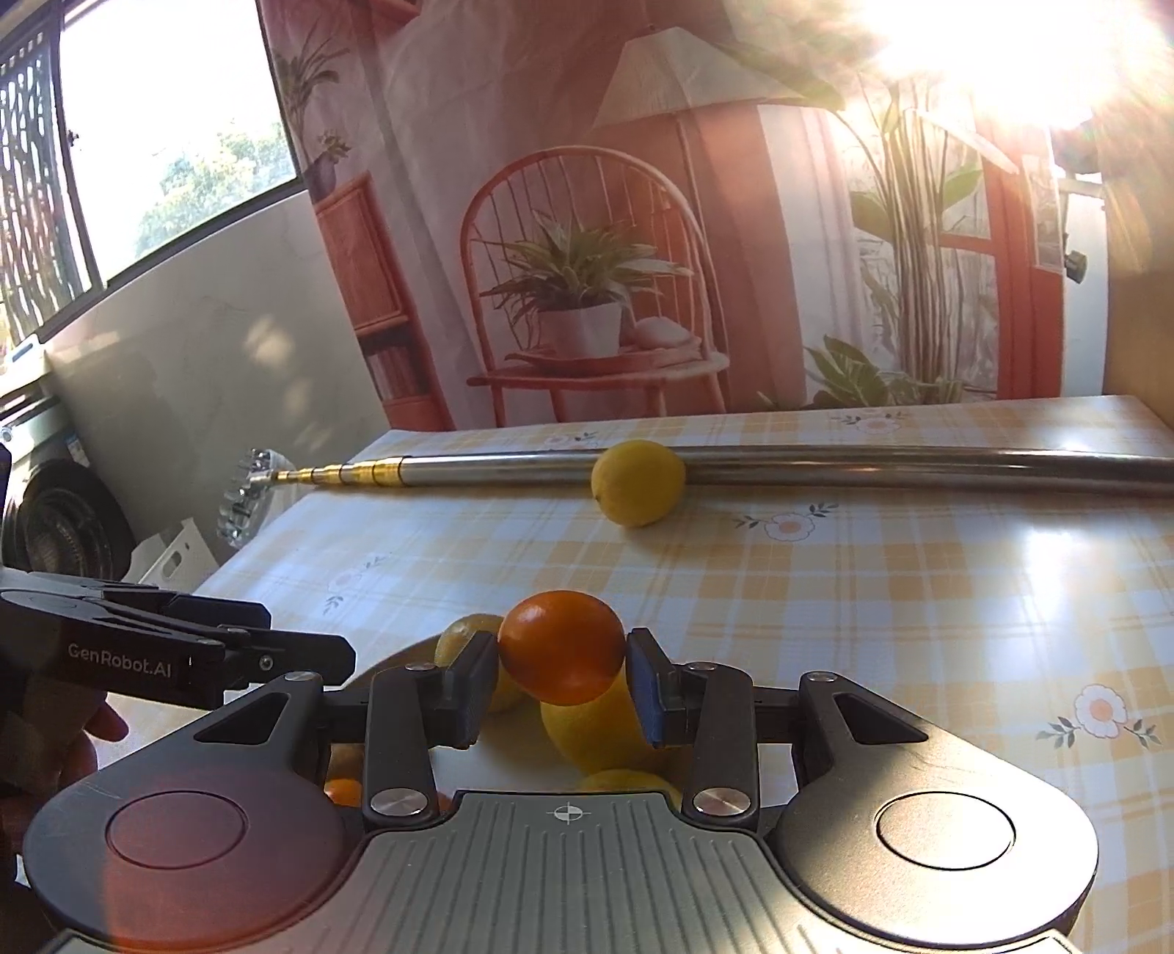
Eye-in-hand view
- Scanning the photo from top to bottom, do you reach the small orange at x=560, y=643 after the yellow lemon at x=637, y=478?
- yes
- Moving straight at a fixed speed, which of the yellow lemon or the small orange at x=560, y=643 would take the camera more seconds to touch?
- the yellow lemon
- Would a depth camera at this viewpoint give the small orange at x=560, y=643 a greater depth reading than the yellow lemon?
- no
